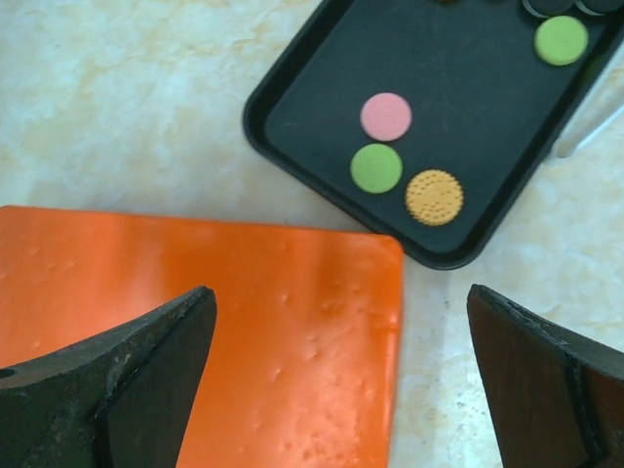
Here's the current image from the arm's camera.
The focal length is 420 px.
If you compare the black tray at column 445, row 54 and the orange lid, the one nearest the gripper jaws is the orange lid.
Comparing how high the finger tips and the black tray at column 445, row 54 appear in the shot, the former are lower.
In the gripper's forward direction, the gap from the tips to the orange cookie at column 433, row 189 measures 0.185 meters.
